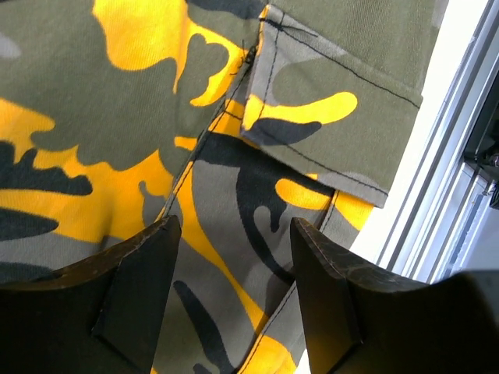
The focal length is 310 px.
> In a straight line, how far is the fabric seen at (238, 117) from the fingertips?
5.1 cm
